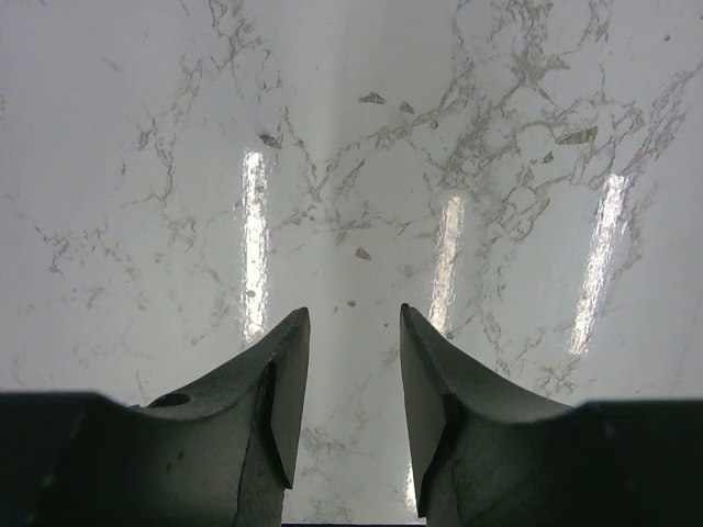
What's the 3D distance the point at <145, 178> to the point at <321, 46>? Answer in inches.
4.9
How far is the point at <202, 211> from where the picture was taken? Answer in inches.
10.1
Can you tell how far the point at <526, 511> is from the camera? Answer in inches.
1.8
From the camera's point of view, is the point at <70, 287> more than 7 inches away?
Yes.
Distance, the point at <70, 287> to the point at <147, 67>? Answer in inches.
5.5
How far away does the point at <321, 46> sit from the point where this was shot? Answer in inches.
9.3
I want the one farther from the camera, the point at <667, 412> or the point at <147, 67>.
point at <147, 67>
